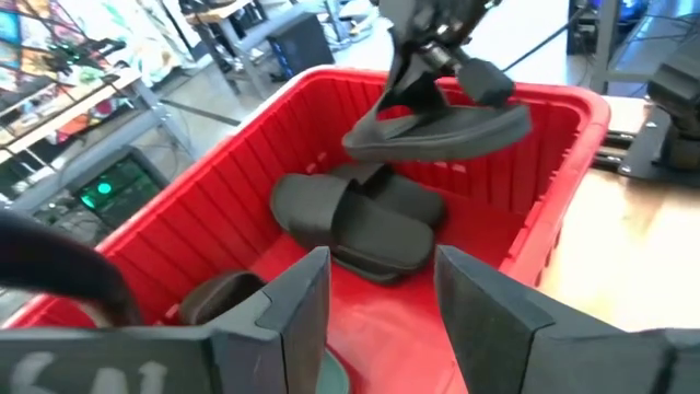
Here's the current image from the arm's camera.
Query: Say whether the black slide at (329, 217) is less than 29 cm from the pincer tips.
(a) Yes (b) No
Result: (b)
